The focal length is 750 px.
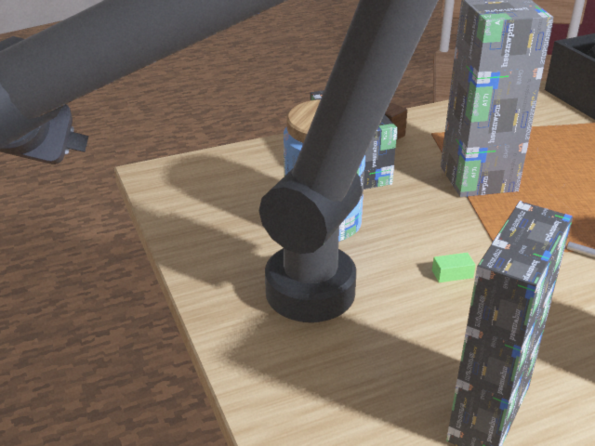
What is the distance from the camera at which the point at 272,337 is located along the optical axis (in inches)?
26.44

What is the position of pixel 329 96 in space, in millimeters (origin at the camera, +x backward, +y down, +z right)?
(-568, -96, 24)

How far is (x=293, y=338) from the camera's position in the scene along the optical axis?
67.1cm

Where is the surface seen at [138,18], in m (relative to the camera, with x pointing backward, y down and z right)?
(-0.481, -0.132, -0.103)

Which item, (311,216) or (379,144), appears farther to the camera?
(379,144)

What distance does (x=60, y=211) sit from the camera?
245.0cm

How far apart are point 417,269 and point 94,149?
2.24 meters

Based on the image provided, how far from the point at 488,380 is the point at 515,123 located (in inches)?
14.81

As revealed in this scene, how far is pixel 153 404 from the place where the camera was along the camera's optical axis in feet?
5.84

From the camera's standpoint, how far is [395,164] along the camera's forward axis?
92.0 cm

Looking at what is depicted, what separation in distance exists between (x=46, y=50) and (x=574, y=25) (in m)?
2.08

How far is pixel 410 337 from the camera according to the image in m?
0.67

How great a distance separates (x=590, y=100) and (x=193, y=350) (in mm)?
667

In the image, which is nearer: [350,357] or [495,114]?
[350,357]

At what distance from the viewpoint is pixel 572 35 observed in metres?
2.27

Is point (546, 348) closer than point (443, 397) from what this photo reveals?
No

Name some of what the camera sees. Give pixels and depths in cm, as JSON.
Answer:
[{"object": "block", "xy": [453, 267], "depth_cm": 72.7}, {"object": "box", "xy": [507, 323], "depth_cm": 48.9}]

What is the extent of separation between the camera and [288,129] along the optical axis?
0.73 meters
